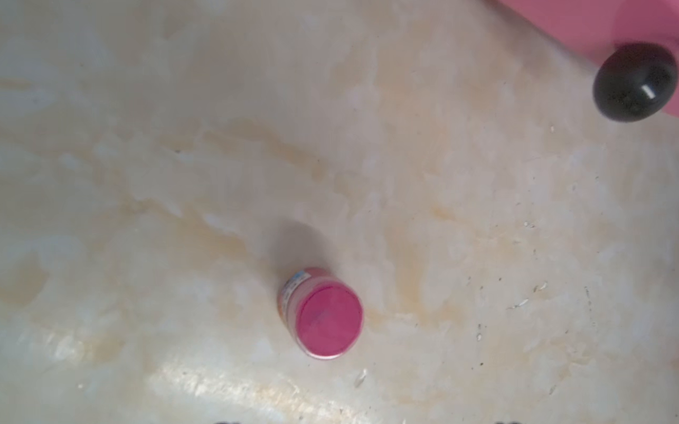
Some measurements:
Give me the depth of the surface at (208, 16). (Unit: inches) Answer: 6.2in
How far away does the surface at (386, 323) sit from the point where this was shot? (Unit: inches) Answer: 7.8in
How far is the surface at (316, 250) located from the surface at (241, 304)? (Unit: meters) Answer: 0.043m
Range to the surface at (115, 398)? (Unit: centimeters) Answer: 15.0cm
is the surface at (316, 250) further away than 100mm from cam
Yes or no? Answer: yes
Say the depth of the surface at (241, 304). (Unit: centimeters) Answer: 16.7cm
